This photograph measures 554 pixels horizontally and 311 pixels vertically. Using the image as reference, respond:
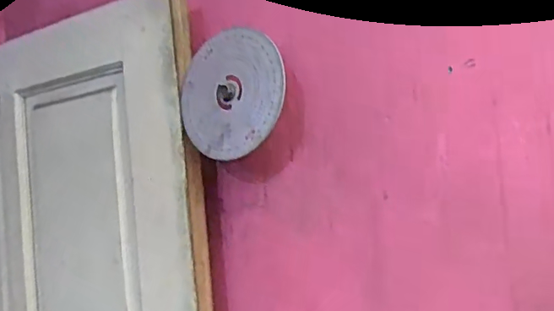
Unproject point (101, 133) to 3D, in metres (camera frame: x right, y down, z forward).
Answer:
(-0.279, -0.036, 0.817)

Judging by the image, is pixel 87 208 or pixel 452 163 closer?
pixel 452 163

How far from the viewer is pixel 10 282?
0.850 metres

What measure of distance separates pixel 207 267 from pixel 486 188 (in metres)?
0.376

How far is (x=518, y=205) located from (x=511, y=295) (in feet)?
0.285

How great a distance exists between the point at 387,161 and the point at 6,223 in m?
0.641

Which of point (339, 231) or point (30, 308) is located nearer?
point (339, 231)

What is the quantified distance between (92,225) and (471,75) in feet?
2.030

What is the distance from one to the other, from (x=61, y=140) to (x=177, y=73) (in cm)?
26.1

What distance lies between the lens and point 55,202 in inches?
32.68

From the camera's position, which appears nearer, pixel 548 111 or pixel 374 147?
pixel 548 111

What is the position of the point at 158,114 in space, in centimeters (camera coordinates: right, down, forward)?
(-15.9, -5.5, 68.6)

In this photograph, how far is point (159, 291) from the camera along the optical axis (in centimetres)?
70.4

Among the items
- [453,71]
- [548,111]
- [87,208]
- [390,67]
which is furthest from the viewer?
[87,208]

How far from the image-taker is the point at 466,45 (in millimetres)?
526

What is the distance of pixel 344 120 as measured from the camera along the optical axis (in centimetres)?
61.1

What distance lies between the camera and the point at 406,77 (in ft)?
1.838

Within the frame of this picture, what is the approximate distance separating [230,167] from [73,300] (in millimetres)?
355

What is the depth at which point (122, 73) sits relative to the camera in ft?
2.340

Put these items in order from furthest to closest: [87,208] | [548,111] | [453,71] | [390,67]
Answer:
[87,208] > [390,67] > [453,71] > [548,111]

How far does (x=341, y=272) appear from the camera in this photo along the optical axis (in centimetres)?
62.6

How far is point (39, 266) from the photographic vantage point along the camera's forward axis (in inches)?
32.84

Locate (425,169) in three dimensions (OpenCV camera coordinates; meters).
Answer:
(0.158, 0.015, 0.548)
